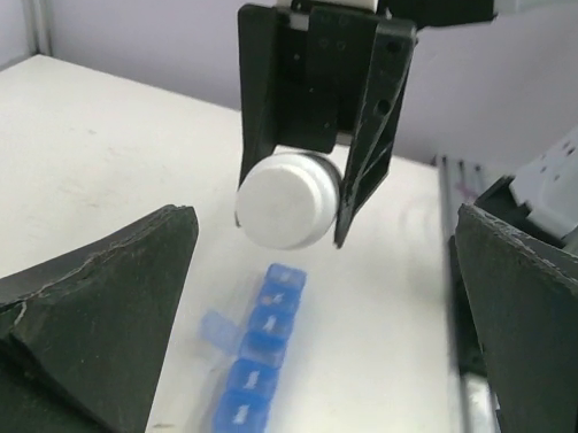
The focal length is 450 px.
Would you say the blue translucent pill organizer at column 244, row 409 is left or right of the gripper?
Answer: Left
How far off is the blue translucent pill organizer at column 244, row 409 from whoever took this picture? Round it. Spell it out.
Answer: Thirty-four centimetres
